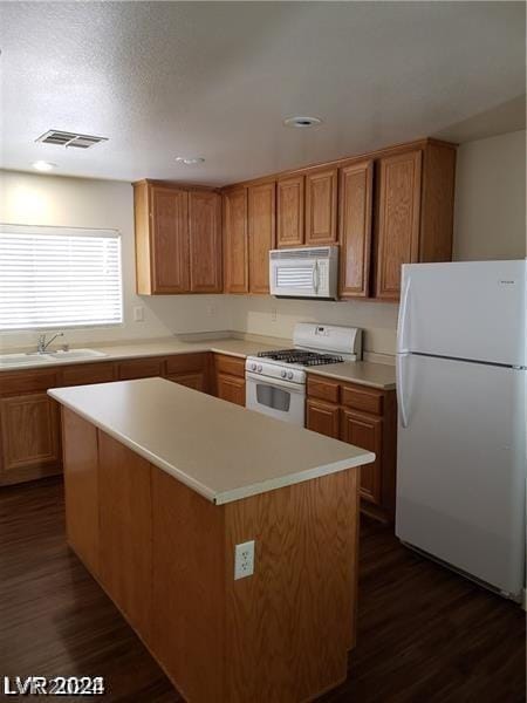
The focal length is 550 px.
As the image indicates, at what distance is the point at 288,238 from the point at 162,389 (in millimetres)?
1987

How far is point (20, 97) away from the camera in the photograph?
8.51ft

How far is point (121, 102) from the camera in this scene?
2662 mm

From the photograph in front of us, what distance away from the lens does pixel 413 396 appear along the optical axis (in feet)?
9.82

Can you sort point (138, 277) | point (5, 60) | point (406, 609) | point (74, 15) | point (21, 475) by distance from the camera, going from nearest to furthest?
point (74, 15)
point (5, 60)
point (406, 609)
point (21, 475)
point (138, 277)

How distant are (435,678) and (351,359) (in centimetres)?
242

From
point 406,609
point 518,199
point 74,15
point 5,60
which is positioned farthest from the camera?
point 518,199

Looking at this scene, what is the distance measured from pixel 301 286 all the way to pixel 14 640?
294 cm

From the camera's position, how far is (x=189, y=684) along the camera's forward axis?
1980 mm

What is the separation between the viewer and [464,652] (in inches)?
90.8

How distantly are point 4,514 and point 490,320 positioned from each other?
3215mm

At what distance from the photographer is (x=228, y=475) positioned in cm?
178

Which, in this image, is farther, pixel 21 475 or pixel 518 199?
pixel 21 475

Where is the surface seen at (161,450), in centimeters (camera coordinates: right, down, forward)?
(-38, 36, 201)

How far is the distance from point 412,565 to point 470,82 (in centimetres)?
243

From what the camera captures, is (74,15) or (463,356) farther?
(463,356)

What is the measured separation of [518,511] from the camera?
2.58m

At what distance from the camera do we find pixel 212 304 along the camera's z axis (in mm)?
5645

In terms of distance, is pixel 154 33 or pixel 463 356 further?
pixel 463 356

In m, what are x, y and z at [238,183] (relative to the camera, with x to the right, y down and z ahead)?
(-0.23, -1.52, 4.95)

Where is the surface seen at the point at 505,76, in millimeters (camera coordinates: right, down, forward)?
(1028, -1167, 2328)

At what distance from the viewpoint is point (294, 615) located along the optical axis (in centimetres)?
192

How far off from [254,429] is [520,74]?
1.86m
